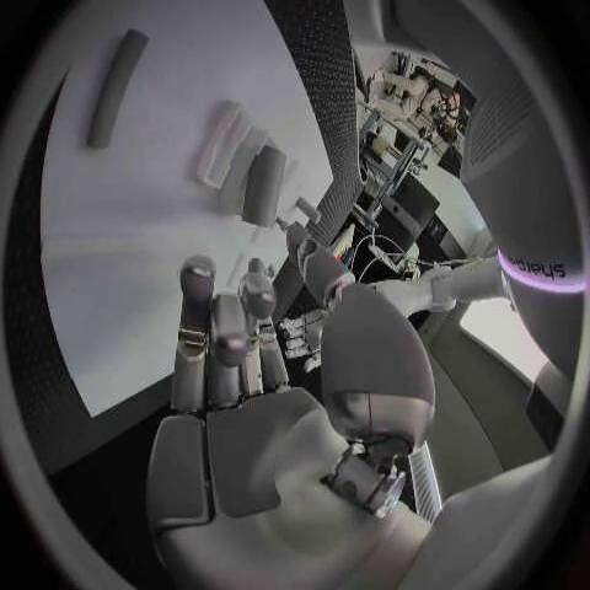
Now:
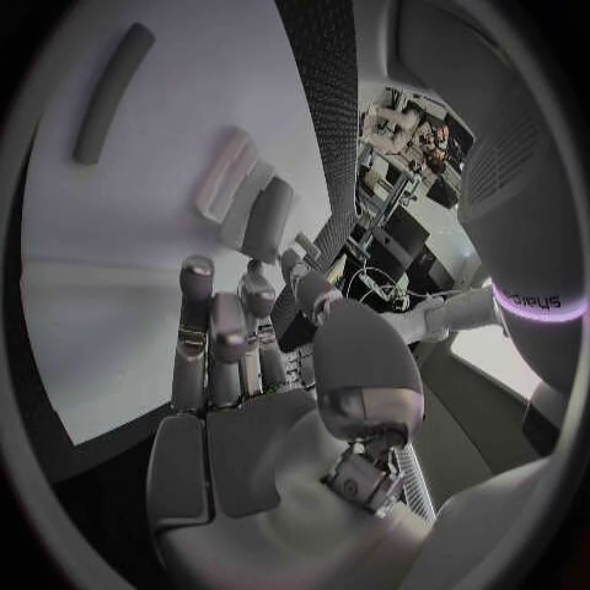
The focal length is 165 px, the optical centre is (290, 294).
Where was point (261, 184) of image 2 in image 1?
[255, 149]
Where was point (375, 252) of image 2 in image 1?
[384, 221]
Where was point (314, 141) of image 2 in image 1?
[308, 108]
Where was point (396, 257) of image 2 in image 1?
[405, 226]
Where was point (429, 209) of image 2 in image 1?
[440, 178]
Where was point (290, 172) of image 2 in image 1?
[285, 139]
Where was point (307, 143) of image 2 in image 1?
[302, 108]
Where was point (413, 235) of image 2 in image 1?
[423, 204]
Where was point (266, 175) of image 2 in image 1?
[259, 140]
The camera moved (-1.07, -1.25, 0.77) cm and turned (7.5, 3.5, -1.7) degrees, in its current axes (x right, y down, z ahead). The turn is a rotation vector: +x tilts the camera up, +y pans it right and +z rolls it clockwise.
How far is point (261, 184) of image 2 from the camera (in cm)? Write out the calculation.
Same point in image 1: (255, 149)
Lens distortion: too large to triangulate
Depth by eye ≈ 12.3 cm
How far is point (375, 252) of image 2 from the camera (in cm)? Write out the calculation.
Same point in image 1: (384, 221)
Lens distortion: too large to triangulate
Depth by eye ≈ 114.4 cm
